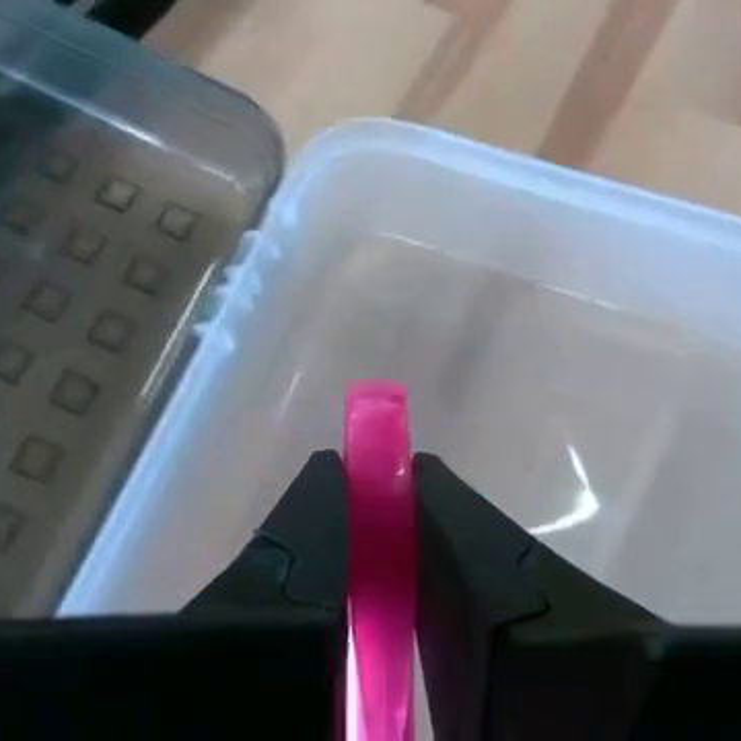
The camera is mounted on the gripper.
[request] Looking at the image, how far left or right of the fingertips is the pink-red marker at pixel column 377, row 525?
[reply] 0.3 centimetres left
